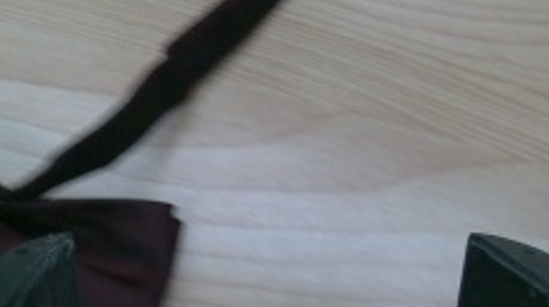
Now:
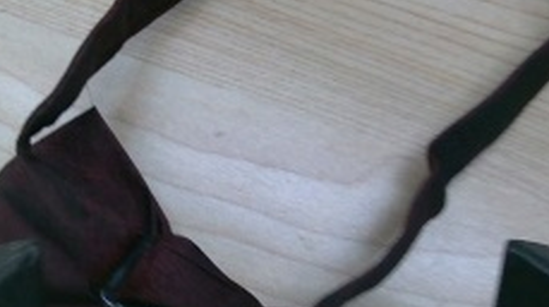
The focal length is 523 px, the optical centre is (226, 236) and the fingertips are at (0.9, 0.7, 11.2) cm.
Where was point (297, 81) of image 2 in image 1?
[68, 9]
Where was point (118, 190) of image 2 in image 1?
out of view
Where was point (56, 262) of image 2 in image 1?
out of view
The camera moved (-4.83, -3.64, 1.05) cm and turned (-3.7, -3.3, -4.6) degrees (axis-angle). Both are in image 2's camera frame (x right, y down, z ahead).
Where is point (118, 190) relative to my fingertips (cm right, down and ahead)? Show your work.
In image 1: out of view, so can't triangulate
Depth by eye: about 12.7 cm
Right of the camera = (x - centre x) * depth / focal length = (118 - 226) * 12.7 / 523 = -2.6 cm
Down from the camera = (y - centre y) * depth / focal length = (190 - 236) * 12.7 / 523 = -1.1 cm
From the fingertips = (right, down, depth) - fingertips = (-2.6, -1.1, 12.7) - (0.9, 0.7, 11.2) = (-3.5, -1.8, 1.5) cm
Would the fingertips close on that exact spot? no
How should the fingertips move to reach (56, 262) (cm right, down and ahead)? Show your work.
In image 1: out of view, so can't triangulate
Depth by eye: about 11.8 cm
Right of the camera = (x - centre x) * depth / focal length = (56 - 226) * 11.8 / 523 = -3.8 cm
Down from the camera = (y - centre y) * depth / focal length = (262 - 236) * 11.8 / 523 = 0.6 cm
From the fingertips = (right, down, depth) - fingertips = (-3.8, 0.6, 11.8) - (0.9, 0.7, 11.2) = (-4.7, -0.1, 0.6) cm
Would the fingertips close on that exact spot? maybe
